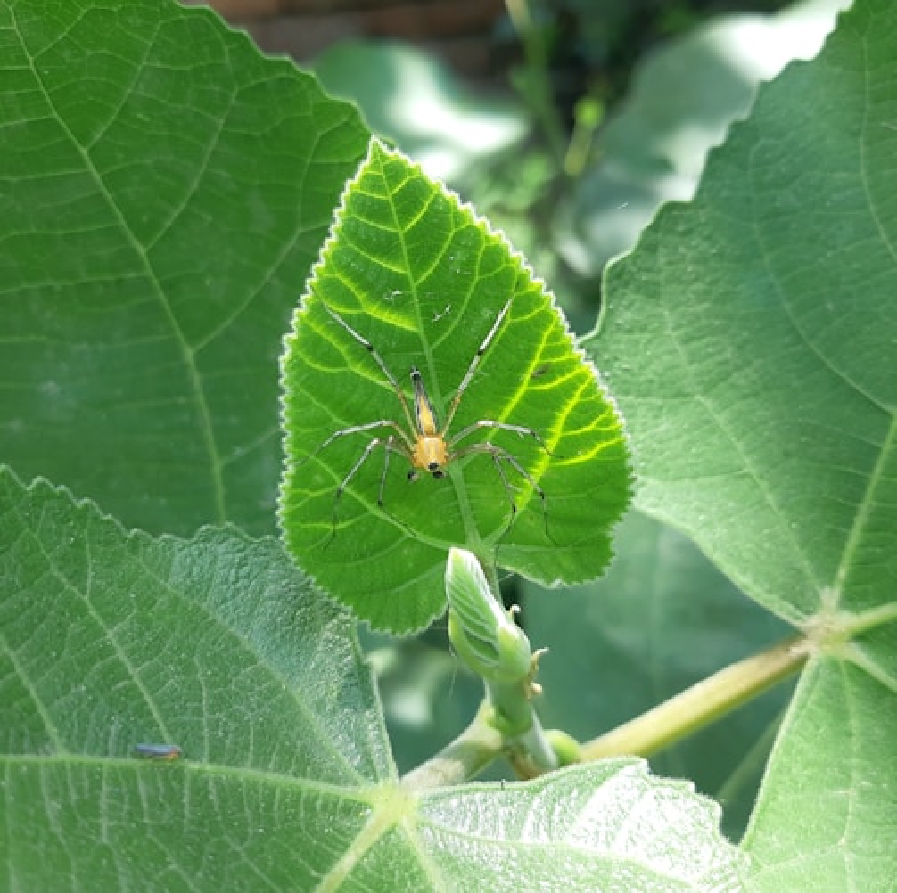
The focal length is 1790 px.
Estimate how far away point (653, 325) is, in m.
0.18
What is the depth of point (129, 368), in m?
0.19
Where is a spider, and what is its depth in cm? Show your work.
Position in the image: (428, 430)
Edges: (334, 432), (550, 453)
Apparent size = √((550 - 334)² + (453 - 432)²) = 217 px
Actual size ≈ 1.9 cm
Depth = focal length × actual size / apparent size = 1790 × 1.9 / 217 = 15.7 cm
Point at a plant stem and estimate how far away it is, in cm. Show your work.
Position in the image: (699, 703)
Edges: (584, 760), (806, 647)
Apparent size = √((806 - 584)² + (760 - 647)²) = 249 px
Actual size ≈ 2.4 cm
Depth = focal length × actual size / apparent size = 1790 × 2.4 / 249 = 17.3 cm
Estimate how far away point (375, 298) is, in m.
0.15
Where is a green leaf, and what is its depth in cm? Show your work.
Position in the image: (441, 334)
Edges: (380, 145), (441, 608)
Apparent size = √((441 - 380)² + (608 - 145)²) = 467 px
Actual size ≈ 4.0 cm
Depth = focal length × actual size / apparent size = 1790 × 4.0 / 467 = 15.3 cm
